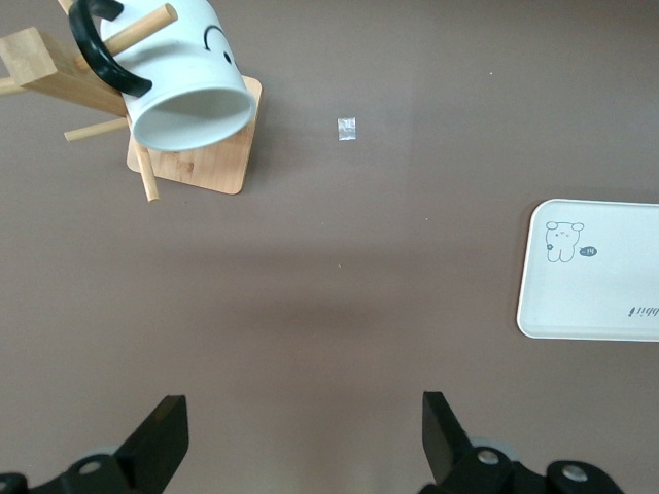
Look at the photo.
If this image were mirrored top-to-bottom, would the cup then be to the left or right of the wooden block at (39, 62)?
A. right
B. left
A
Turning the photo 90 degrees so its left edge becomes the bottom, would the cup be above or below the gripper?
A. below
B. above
A
